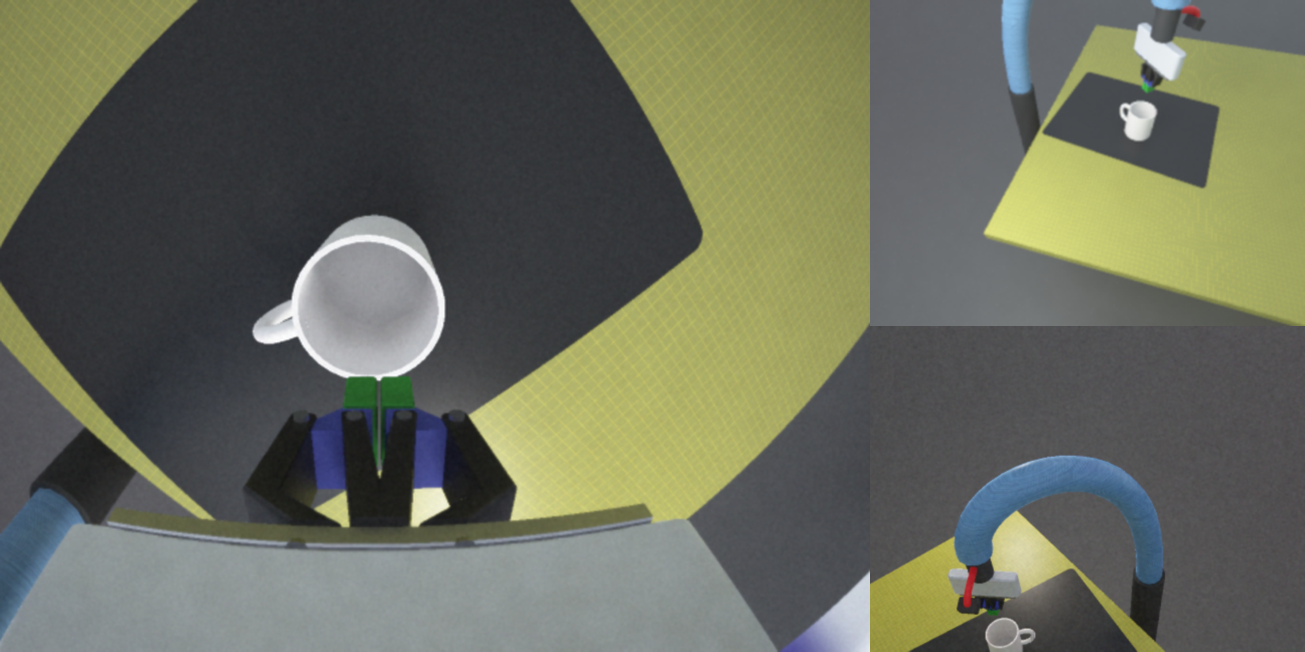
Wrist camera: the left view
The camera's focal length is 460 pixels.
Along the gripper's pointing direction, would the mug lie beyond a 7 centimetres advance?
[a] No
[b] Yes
b

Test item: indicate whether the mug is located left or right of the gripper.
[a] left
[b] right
a

